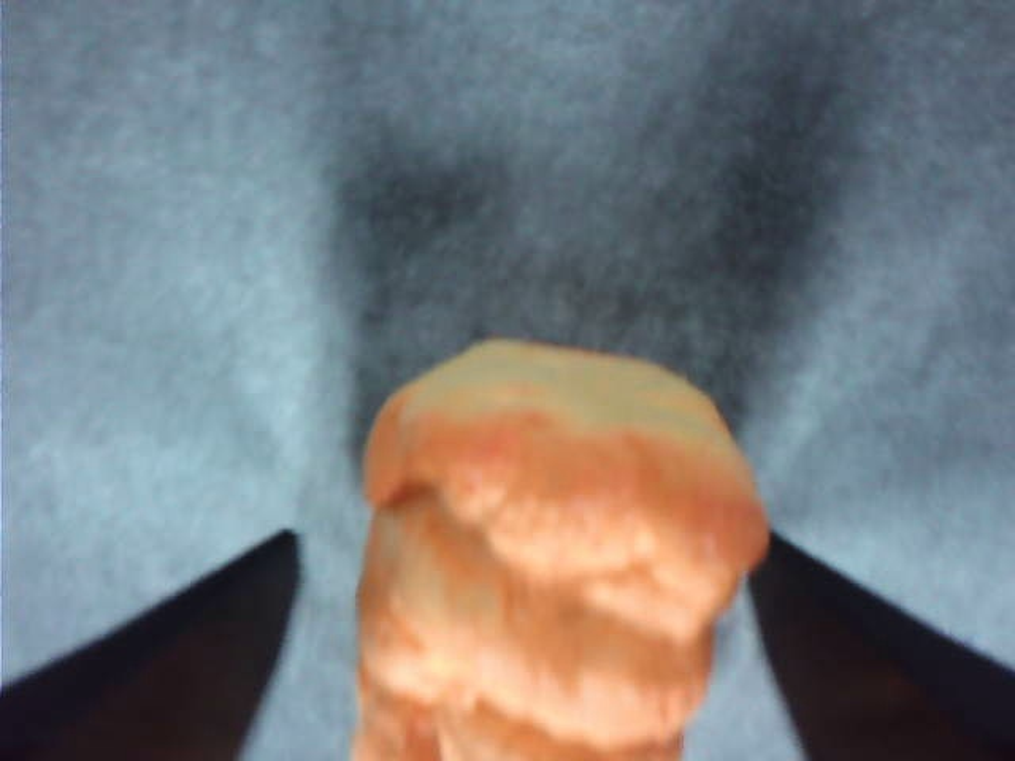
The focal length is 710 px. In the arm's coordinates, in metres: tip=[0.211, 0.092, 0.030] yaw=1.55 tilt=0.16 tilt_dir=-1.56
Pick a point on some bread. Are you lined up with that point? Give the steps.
Bread: pixel (568, 527)
Spot straight below the gripper: (525, 550)
Error right in the picture ≈ 0.009 m
Error up in the picture ≈ 0.022 m
Picture right, in the arm's axes = (cos(yaw), sin(yaw)) = (cos(1.55), sin(1.55)) = (0.021, 1.000)
Picture up, in the arm's axes = (-sin(yaw), cos(yaw)) = (-1.000, 0.021)
Move = error right × picture right + error up × picture up = 0.009 × (0.021, 1.000) + 0.022 × (-1.000, 0.021) = (-0.022, 0.009) m
New position = tip + move = (0.211, 0.092) + (-0.022, 0.009) = (0.189, 0.101) m
Length of the move = √((-0.022)² + 0.009²) = 0.024 m
Lined up (within 0.02 m)? 0.024 ≥ 0.02, so no
